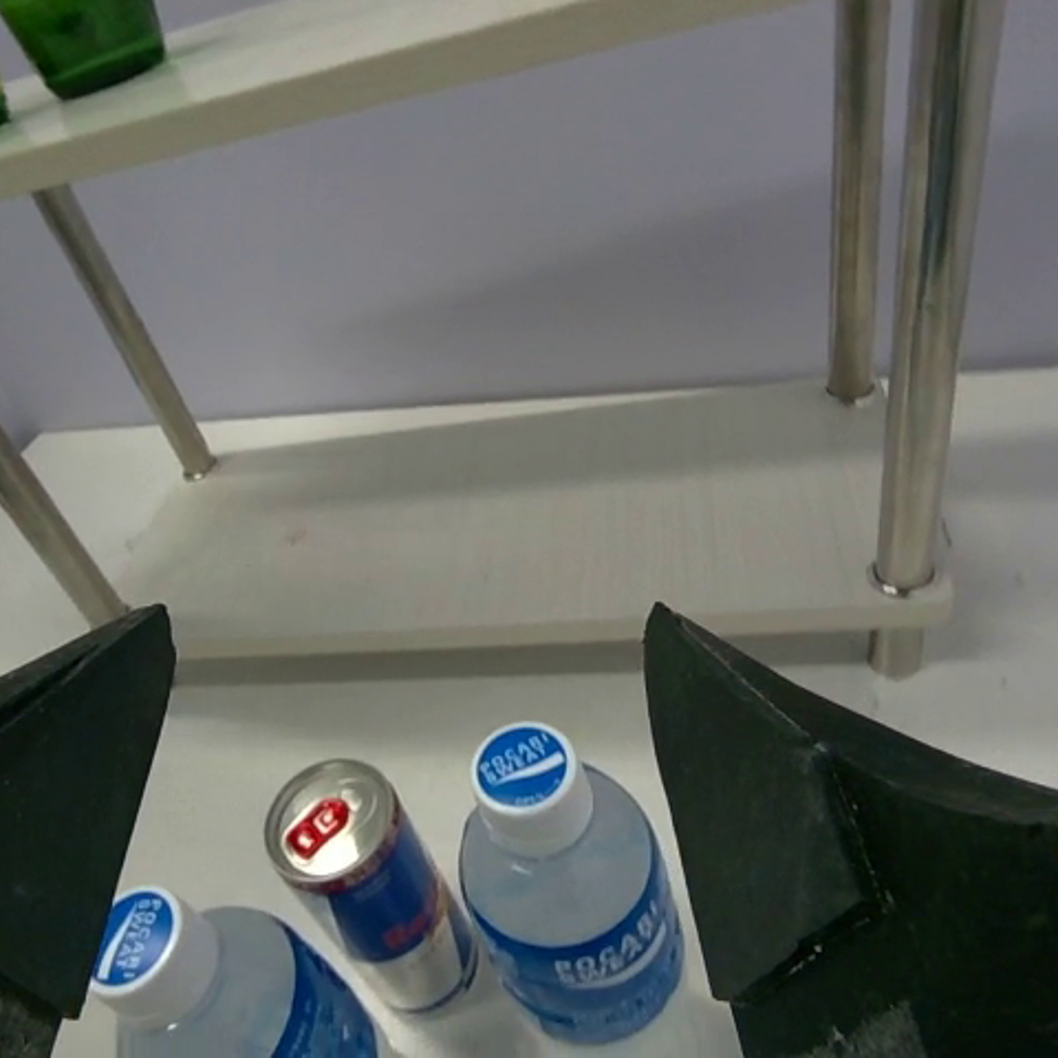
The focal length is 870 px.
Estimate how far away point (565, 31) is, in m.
0.27
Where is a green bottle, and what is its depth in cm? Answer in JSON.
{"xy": [87, 45], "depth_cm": 38.0}
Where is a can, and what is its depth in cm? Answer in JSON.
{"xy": [344, 847], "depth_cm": 31.3}
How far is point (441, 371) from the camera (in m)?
0.75
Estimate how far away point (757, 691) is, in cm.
10.1
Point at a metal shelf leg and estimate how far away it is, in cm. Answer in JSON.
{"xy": [957, 34], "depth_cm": 26.4}
